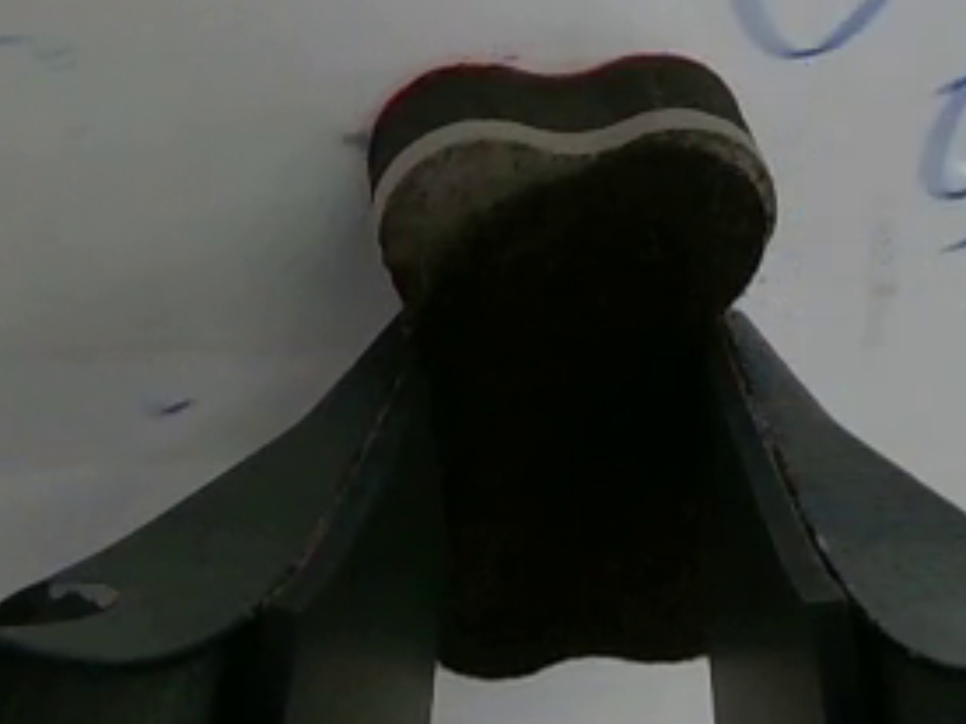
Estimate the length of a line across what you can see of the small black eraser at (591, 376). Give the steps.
True size ≈ 6.6 cm
Endpoints: (561, 75), (619, 656)
Apparent size = √((619 - 561)² + (656 - 75)²) = 584 px
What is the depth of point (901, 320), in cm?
16.2
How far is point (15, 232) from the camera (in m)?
0.15
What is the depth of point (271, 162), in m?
0.15
